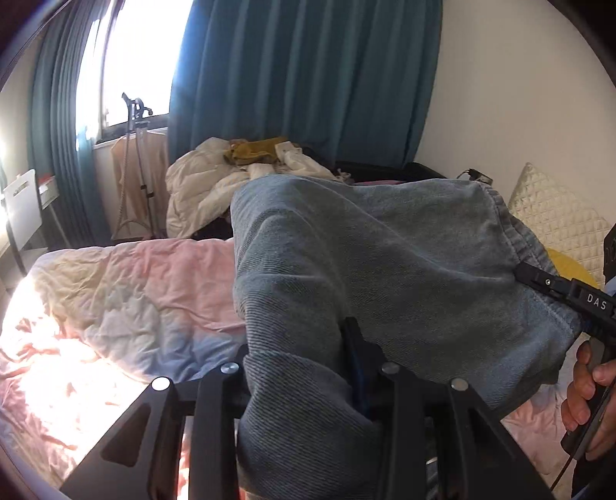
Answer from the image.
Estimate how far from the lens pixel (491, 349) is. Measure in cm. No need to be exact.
Depth: 12 cm.

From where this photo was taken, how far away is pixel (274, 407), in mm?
That's 64 mm.

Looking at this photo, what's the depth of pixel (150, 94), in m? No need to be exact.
Depth: 1.00 m.

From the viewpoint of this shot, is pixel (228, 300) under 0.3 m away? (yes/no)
no

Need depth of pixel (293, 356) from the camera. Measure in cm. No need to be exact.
I'd estimate 8 cm.

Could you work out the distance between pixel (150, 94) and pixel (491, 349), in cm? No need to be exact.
Around 188 cm, point to point.

